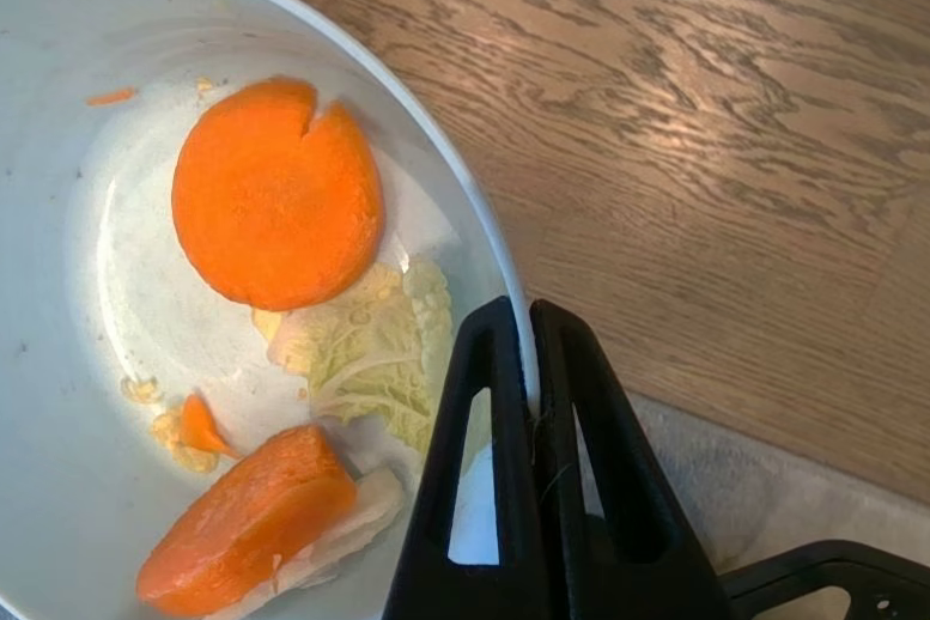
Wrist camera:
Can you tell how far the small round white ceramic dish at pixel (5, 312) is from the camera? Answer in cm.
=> approx. 15.0 cm
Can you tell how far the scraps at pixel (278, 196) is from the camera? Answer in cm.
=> approx. 14.2 cm
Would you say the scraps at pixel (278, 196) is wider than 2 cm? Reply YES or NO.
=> YES
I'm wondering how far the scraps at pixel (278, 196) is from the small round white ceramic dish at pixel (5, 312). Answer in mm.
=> approx. 60 mm
